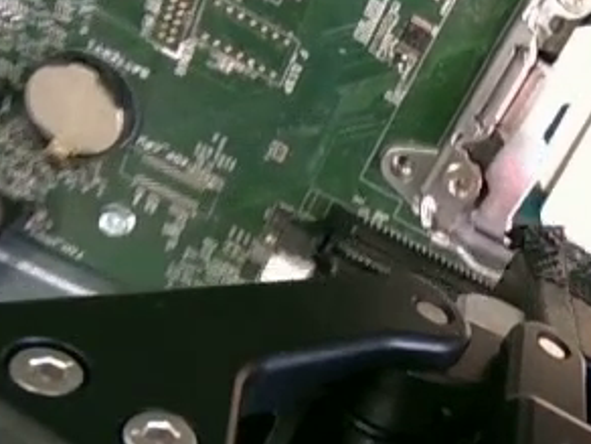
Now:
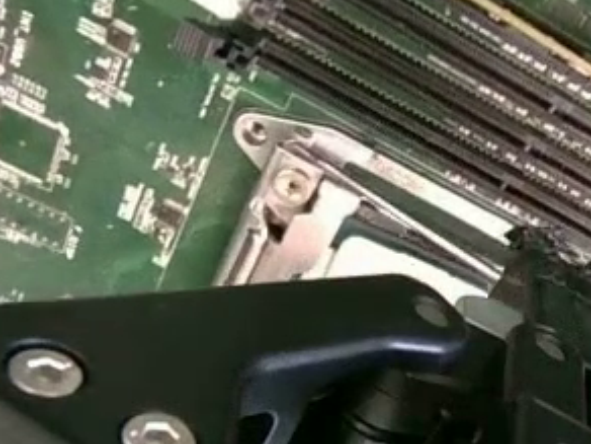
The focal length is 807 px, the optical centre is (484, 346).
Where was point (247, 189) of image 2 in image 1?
[513, 1]
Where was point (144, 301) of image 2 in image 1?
on the gripper
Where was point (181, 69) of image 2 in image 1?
out of view
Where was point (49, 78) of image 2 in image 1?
out of view
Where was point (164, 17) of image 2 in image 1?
out of view
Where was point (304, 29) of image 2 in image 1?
out of view
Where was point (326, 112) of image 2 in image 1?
out of view
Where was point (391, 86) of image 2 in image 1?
out of view
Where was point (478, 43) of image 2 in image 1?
out of view
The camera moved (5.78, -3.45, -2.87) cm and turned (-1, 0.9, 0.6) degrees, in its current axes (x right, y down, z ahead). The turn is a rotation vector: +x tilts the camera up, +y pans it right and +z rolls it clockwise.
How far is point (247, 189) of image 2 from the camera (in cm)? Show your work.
Match in image 1: (513, 1)
Lens distortion: small
With the camera's turn undone = (513, 1) rotated by (1, -0.9, -0.6) degrees = (497, -16)
Disparity in x = 497 - 247 = 250 px
Pixels from centre = 497 - 484 = 13 px
Depth = (focal length × move right - pixels from centre × move ahead) / disparity = (807 × 5.78 - 13 × (-2.87)) / 250 = (4664.46 - (-37.31)) / 250 = 4701.77 / 250 = 18.8 cm
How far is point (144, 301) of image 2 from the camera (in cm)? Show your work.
Match in image 1: it moves with the camera, so can't triangulate
Depth ≈ 8.7 cm
